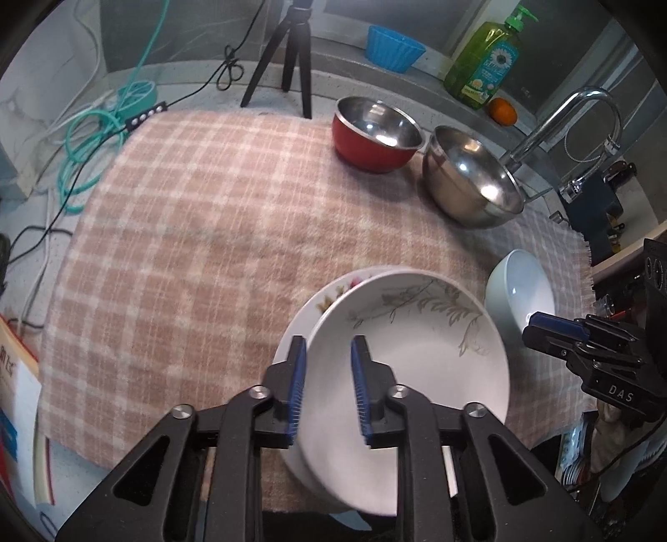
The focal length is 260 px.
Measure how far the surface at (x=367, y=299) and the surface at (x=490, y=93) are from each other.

0.501 m.

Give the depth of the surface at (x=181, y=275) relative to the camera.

0.186 m.

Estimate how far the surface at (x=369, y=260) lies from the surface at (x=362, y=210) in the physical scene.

0.056 m.

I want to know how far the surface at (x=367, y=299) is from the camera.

0.175 m.

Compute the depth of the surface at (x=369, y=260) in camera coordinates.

0.236 m.

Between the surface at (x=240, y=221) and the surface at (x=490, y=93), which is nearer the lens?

The surface at (x=240, y=221).

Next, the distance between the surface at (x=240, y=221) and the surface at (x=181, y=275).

0.071 m.

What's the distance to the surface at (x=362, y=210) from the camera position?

0.254 m.

